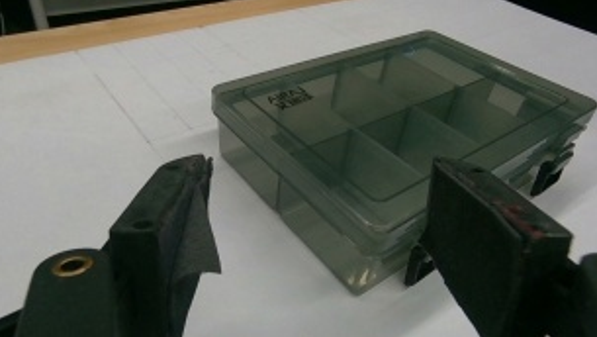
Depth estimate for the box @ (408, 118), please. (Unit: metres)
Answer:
The box @ (408, 118) sits about 0.259 m away.
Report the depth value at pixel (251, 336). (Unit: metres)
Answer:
0.177 m or so.
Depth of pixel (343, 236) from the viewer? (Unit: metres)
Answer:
Depth: 0.182 m.
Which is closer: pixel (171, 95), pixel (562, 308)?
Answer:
Looks like pixel (562, 308).
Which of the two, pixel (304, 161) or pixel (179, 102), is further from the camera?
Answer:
The more distant is pixel (179, 102).
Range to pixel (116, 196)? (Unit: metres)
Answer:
I'd estimate 0.229 m.
